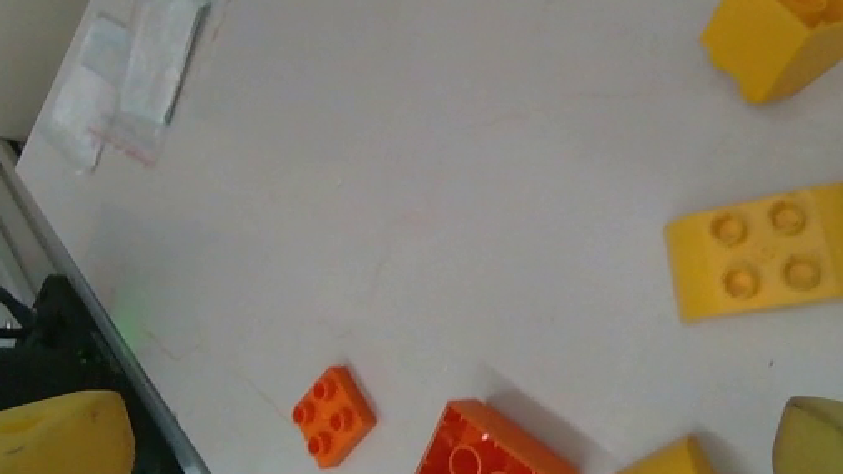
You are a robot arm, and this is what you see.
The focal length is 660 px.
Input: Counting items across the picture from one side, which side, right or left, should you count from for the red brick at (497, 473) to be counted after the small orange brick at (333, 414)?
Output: left
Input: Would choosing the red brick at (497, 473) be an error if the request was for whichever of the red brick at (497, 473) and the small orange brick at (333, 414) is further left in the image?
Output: yes
